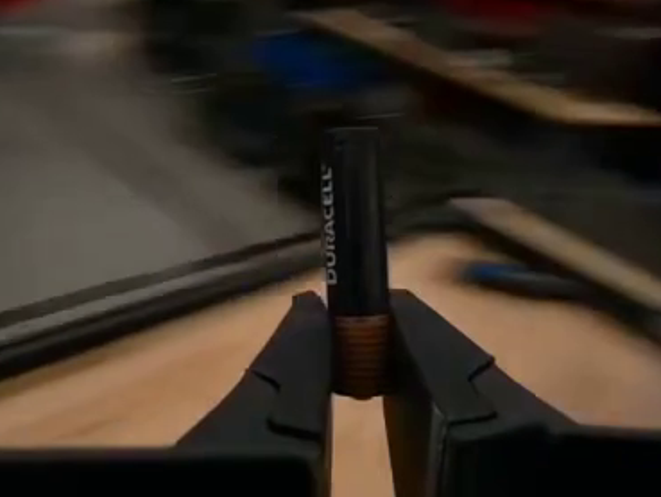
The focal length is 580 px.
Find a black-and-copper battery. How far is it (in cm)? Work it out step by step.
Position in the image: (351, 148)
Endpoints: (347, 127), (363, 398)
Span in pixels = sqrt((363 - 347)^2 + (398 - 127)^2) = 271 px
Physical span ≈ 4.4 cm
Depth = focal length * physical span / span in pixels = 580 * 4.4 / 271 = 9.4 cm
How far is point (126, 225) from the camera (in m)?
2.307
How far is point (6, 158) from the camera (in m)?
2.578
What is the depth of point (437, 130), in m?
3.563
